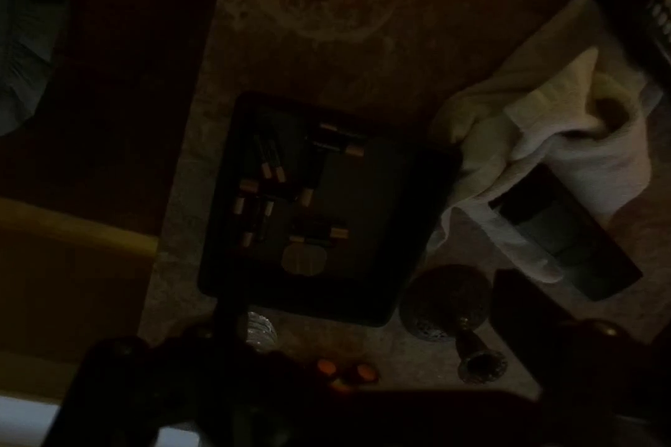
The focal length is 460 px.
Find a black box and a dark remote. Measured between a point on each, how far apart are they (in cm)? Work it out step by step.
Black box: pixel (401, 210), depth ~ 39.9 cm
Dark remote: pixel (570, 233), depth ~ 37.7 cm
Offset across the image ~ 13.5 cm
Depth offset = 39.9 - 37.7 = 2.2 cm
Total distance = sqrt(offset across the image**2 + depth offset**2) = sqrt(13.5**2 + 2.2**2) = 13.7 cm
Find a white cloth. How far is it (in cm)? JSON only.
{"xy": [557, 136], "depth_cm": 32.1}
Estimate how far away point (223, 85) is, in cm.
35.4
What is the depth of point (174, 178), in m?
0.386
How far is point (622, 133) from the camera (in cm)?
29.7
